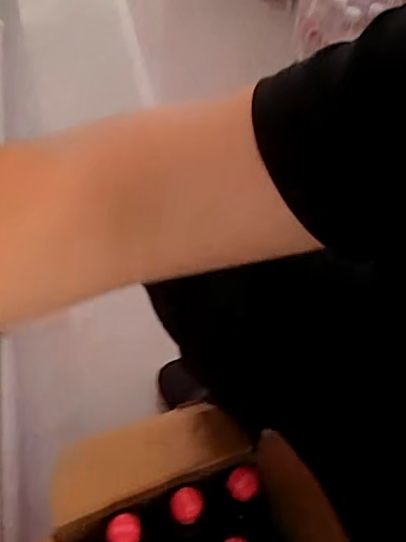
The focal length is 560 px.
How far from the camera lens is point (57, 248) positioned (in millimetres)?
303

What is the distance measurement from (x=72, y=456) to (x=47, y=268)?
42.5 centimetres

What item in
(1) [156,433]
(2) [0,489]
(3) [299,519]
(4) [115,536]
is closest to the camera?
(4) [115,536]

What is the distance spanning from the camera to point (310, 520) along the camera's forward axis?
632 millimetres

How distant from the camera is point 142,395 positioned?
894 mm

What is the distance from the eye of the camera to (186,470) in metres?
0.663

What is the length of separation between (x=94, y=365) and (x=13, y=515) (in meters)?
0.230

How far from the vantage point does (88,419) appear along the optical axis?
87.4 centimetres

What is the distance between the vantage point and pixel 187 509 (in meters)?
0.585

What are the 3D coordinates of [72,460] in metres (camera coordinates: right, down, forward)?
(-0.151, 0.217, 0.666)

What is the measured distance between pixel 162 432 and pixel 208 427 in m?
0.056

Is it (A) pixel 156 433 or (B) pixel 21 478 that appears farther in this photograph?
(B) pixel 21 478

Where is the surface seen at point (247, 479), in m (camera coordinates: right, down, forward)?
(0.045, 0.211, 0.593)

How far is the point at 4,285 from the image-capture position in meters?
0.305

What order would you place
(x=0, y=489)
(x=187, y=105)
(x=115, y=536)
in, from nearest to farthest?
(x=187, y=105) → (x=115, y=536) → (x=0, y=489)

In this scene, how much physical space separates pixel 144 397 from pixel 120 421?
1.97 inches

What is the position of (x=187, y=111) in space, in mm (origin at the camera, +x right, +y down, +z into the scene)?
(-8, -85, 291)

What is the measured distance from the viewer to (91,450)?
2.221 ft

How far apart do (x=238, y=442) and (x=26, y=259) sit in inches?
17.96

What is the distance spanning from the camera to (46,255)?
30.4cm

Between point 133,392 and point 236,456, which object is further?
point 133,392

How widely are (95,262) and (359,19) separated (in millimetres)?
1064

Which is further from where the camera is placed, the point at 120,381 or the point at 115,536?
the point at 120,381
